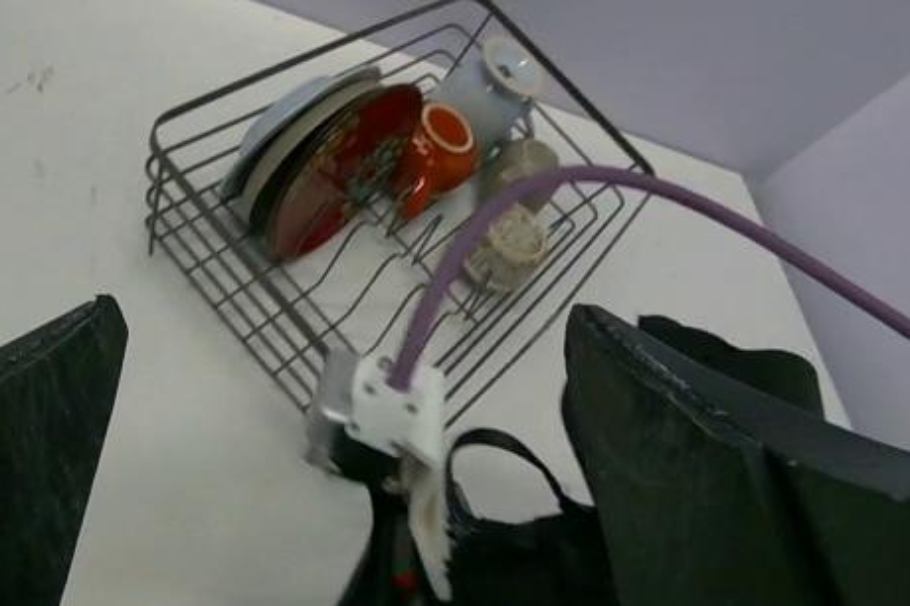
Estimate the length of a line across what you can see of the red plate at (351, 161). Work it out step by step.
True span ≈ 15.3 cm
Edge pixels: (271, 247), (418, 92)
Apparent span = sqrt((418 - 271)^2 + (247 - 92)^2) = 214 px
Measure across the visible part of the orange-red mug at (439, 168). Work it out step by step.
True span ≈ 5.6 cm
Edge pixels: (405, 153), (465, 179)
Apparent span = sqrt((465 - 405)^2 + (179 - 153)^2) = 65 px
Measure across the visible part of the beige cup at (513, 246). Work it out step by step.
True span ≈ 7.4 cm
Edge pixels: (477, 283), (537, 223)
Apparent span = sqrt((537 - 477)^2 + (283 - 223)^2) = 85 px
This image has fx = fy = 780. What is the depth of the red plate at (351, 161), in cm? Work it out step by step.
Depth = focal length * true span / apparent span = 780 * 15.3 / 214 = 55.8 cm
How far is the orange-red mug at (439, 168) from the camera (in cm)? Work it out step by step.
Depth = focal length * true span / apparent span = 780 * 5.6 / 65 = 67.2 cm
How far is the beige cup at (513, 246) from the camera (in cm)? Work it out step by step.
Depth = focal length * true span / apparent span = 780 * 7.4 / 85 = 67.9 cm
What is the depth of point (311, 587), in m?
0.466
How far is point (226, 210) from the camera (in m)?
0.587
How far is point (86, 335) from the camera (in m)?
0.130
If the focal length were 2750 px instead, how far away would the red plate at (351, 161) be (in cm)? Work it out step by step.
Depth = focal length * true span / apparent span = 2750 * 15.3 / 214 = 196.6 cm
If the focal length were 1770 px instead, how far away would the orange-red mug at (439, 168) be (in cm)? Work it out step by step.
Depth = focal length * true span / apparent span = 1770 * 5.6 / 65 = 152.5 cm
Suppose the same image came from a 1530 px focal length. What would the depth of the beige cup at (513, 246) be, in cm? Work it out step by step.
Depth = focal length * true span / apparent span = 1530 * 7.4 / 85 = 133.2 cm
